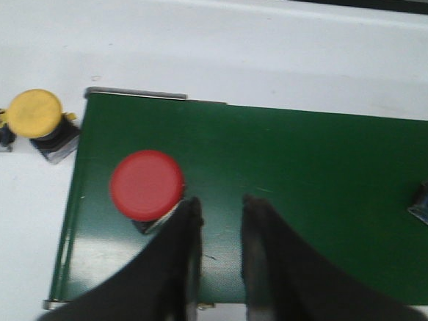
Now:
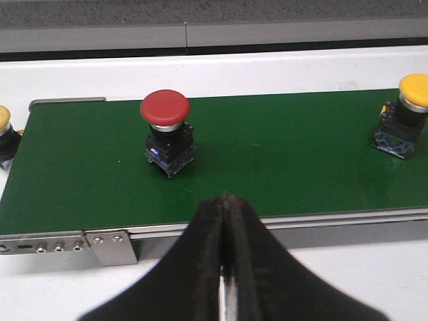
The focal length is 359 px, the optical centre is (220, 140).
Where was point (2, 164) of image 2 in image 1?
[47, 155]
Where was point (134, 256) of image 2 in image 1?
hidden
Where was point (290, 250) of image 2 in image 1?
hidden
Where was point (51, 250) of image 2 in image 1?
hidden
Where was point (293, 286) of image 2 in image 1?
on the gripper
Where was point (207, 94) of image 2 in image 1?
[296, 70]
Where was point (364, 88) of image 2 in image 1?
out of view
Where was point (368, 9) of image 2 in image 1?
out of view
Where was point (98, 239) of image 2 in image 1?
hidden
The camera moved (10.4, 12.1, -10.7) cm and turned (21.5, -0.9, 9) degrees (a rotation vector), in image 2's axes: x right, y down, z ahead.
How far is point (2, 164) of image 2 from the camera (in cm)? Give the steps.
Same point in image 1: (47, 155)
Lens distortion: small
Without the rotation = (47, 155) rotated by (-21.5, 0.9, -9) degrees = (52, 329)
Disparity in y = 329 - 164 = 165 px
Pixels from centre = 329 - 140 = 189 px
Depth = (focal length × move down - pixels from centre × move ahead) / disparity = (359 × 12.1 - 189 × (-10.7)) / 165 = (4343.9 - (-2022.3)) / 165 = 6366.2 / 165 = 38.6 cm
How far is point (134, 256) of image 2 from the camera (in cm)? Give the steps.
Same point in image 1: hidden, so can't triangulate
Depth ≈ 32.8 cm
